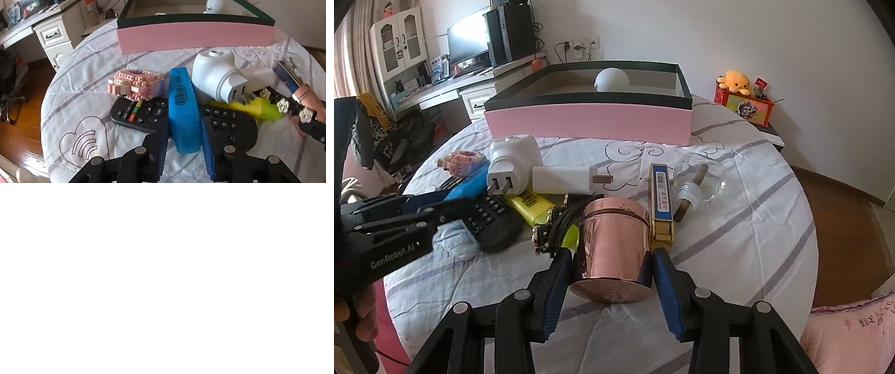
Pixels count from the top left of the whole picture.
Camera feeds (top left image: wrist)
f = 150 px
### Is the blue box at pixel column 184, row 111 small enough across to fit a 5 centimeters opening?
Yes

### Range to the pink brick model at pixel column 136, row 84?
About 12.8 centimeters

### What's the spatial distance between the black remote at pixel column 148, row 116 and the blue box at pixel column 184, row 111?
About 3.9 centimeters

